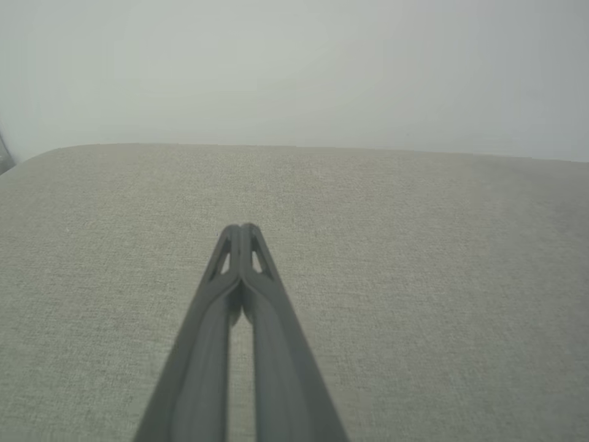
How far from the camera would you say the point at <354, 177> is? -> Looks like 40 cm.
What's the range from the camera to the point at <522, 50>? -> About 61 cm.
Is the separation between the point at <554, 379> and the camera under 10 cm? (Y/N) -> N
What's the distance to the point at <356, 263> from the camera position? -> Roughly 27 cm from the viewpoint.
